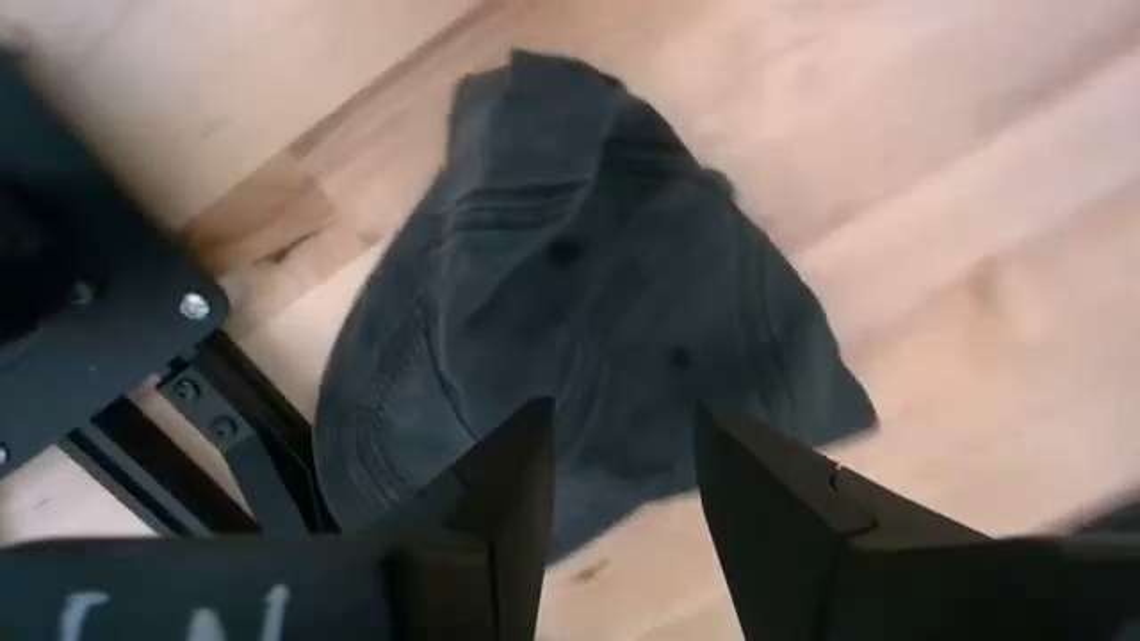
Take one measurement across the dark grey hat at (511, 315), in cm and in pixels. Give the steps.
Actual span ≈ 17.0 cm
Opposite edges: (321, 395), (745, 218)
Span in pixels = sqrt((745 - 321)^2 + (395 - 218)^2) = 459 px
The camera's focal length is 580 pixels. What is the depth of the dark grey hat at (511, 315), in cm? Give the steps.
Distance from the camera = focal length * actual span / span in pixels = 580 * 17.0 / 459 = 21.5 cm
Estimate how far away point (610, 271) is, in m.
0.199
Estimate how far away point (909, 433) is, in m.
0.272
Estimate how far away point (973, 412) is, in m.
0.269
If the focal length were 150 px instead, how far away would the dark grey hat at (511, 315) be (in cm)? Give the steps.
Distance from the camera = focal length * actual span / span in pixels = 150 * 17.0 / 459 = 5.6 cm
